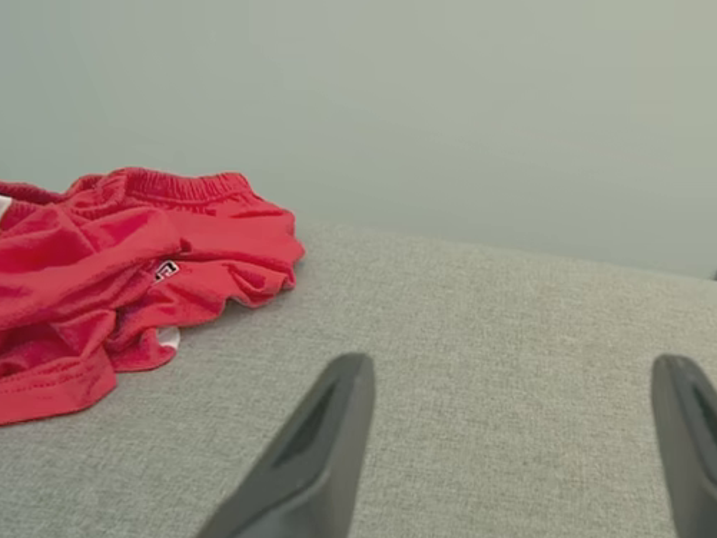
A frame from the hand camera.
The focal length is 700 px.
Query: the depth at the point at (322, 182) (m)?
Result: Roughly 0.753m from the viewpoint.
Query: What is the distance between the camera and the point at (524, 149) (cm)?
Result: Around 70.6cm.
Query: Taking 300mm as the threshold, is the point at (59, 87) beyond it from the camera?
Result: Yes.
